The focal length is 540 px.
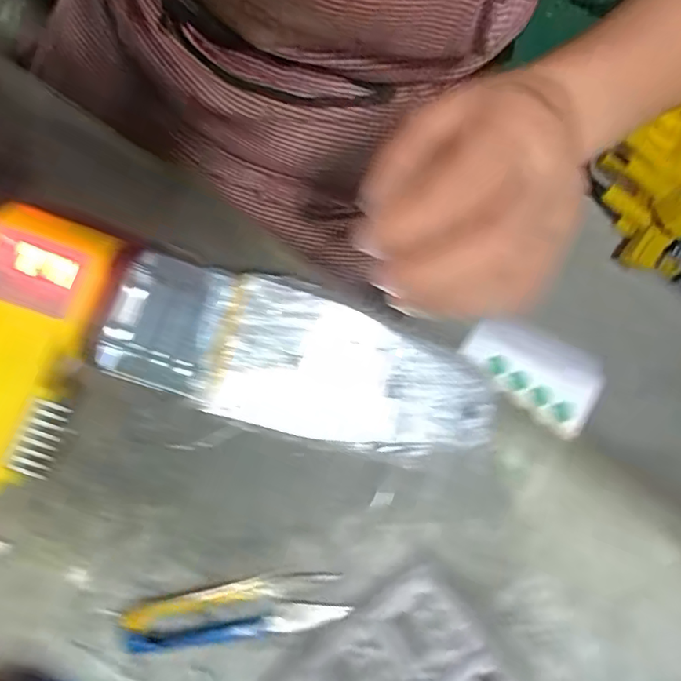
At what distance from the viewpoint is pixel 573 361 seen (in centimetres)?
30.1

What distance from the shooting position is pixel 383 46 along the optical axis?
0.282 meters

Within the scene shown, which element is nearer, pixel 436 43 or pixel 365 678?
pixel 365 678

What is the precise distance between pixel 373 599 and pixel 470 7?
0.904 ft

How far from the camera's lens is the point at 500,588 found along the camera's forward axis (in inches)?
10.68

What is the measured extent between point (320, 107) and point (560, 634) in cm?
34.4

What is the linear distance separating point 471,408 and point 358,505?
0.232 feet

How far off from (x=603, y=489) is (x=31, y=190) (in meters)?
0.339

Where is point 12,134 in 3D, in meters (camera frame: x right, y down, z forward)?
(-0.177, -0.111, 0.277)

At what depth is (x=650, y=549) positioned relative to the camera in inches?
11.00

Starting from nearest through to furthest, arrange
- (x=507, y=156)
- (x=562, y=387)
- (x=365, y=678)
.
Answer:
(x=507, y=156), (x=365, y=678), (x=562, y=387)

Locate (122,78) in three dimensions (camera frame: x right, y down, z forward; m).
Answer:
(-0.192, -0.231, 0.454)

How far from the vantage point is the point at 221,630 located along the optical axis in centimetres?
26.1

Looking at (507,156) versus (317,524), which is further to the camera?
(317,524)

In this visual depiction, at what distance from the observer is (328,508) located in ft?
0.878

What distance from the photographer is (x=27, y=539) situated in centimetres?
25.9

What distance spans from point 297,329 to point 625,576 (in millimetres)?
195

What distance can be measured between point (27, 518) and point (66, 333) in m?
0.099

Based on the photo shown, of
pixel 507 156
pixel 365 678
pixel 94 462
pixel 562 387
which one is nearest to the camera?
pixel 507 156

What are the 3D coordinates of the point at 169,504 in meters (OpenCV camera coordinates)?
(-0.082, 0.078, 0.264)

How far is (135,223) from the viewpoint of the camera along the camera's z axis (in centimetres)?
30.2

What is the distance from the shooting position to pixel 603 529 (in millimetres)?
279

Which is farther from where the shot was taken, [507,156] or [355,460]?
[355,460]
